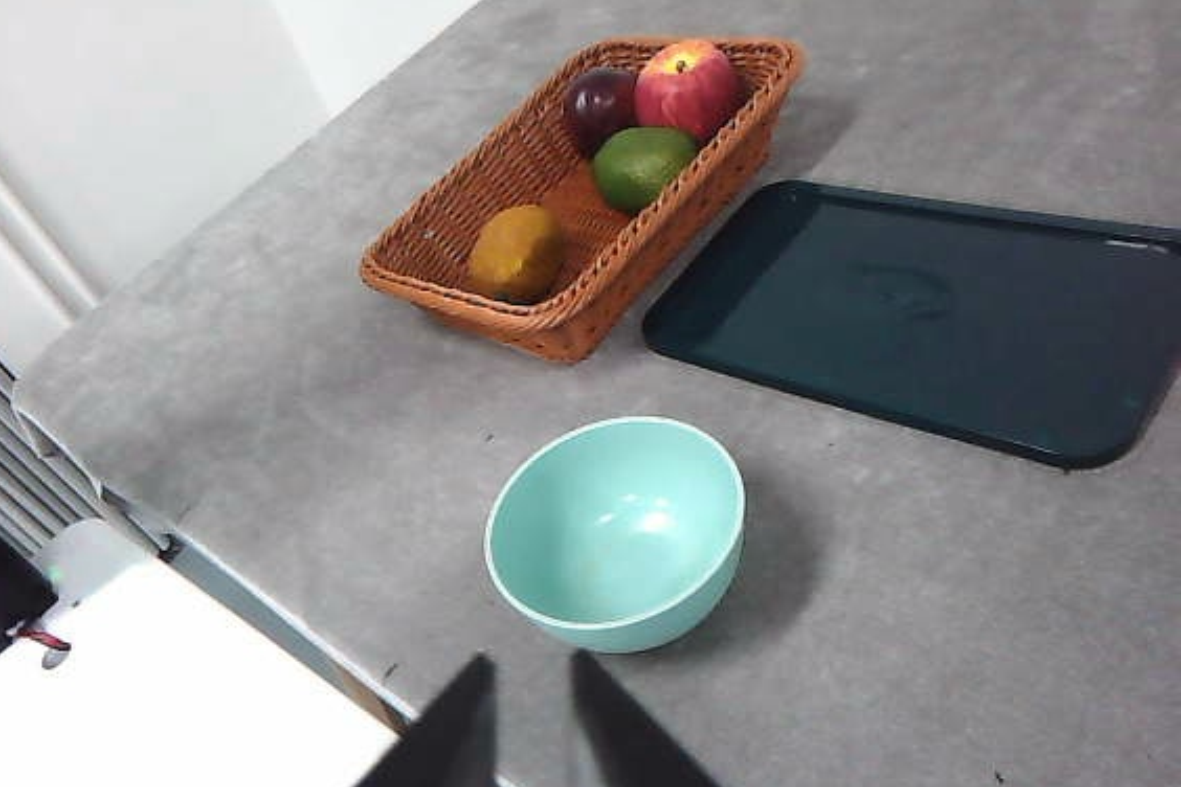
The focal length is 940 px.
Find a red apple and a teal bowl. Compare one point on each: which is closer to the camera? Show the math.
Red apple: pixel (689, 88), depth ≈ 61.1 cm
Teal bowl: pixel (616, 528), depth ≈ 47.5 cm
Depths: 47.5 < 61.1
Closer to the camera: teal bowl
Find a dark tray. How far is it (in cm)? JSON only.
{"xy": [1020, 333], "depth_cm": 47.4}
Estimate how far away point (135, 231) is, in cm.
153.2
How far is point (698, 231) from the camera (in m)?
0.62
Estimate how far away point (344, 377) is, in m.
0.66
